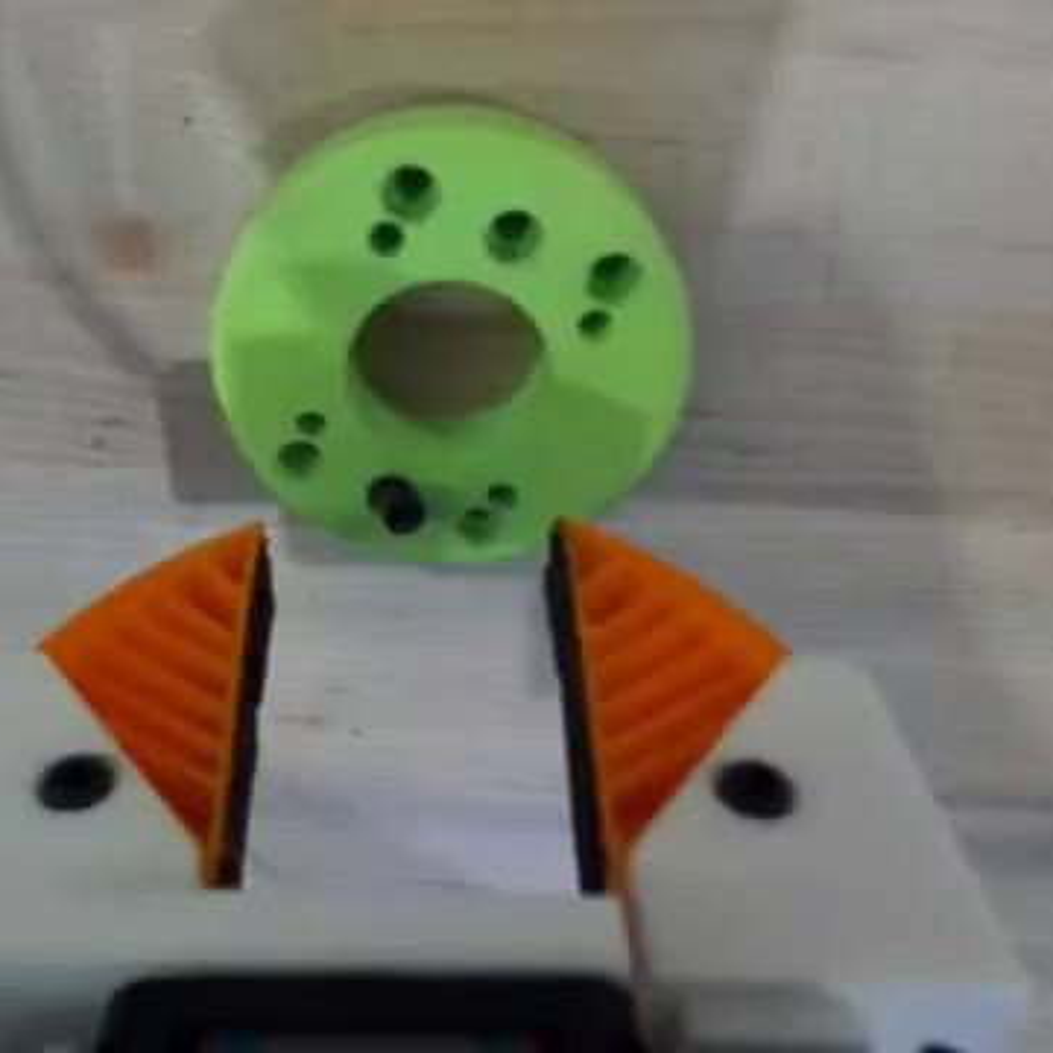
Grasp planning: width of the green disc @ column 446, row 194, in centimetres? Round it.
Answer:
9
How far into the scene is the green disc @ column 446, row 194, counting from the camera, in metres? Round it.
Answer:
0.18
